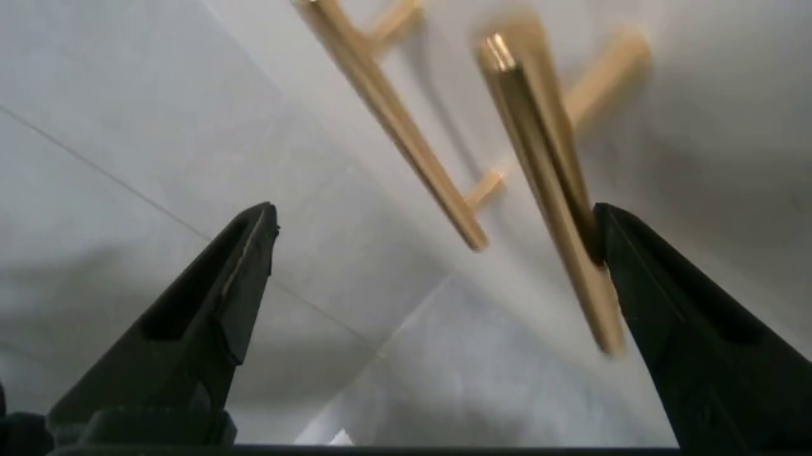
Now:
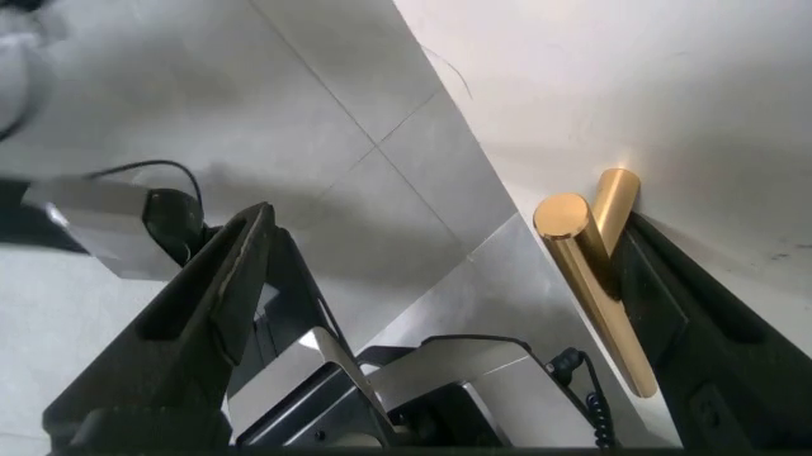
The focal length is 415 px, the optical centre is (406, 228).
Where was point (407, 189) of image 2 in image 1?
[293, 301]
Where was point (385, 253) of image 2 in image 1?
[277, 368]
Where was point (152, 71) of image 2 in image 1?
out of view
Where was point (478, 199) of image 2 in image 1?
[378, 299]
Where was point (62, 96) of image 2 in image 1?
out of view
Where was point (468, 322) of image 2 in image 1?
[381, 429]
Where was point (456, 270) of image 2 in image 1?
[366, 369]
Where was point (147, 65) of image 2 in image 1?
out of view
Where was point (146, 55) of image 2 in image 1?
out of view
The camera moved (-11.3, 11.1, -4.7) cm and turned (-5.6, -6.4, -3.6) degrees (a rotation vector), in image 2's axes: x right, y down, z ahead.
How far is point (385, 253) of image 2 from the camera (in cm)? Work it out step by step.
Same point in image 1: (277, 368)
Lens distortion: small
With the camera's turn undone = (277, 368) rotated by (5.6, 6.4, 3.6) degrees = (322, 314)
Parallax in x = 322 - 385 = -63 px
Pixels from centre = 322 - 406 = -84 px
Depth = (focal length * move right - pixels from centre * move ahead) / parallax = (415 * (-11.3) - (-84) * (-4.7)) / (-63) = (-4689.5 - 394.8) / (-63) = -5084.3 / (-63) = 80.7 cm
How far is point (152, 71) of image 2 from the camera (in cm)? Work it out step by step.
Same point in image 1: out of view, so can't triangulate
Depth by eye: about 48.9 cm
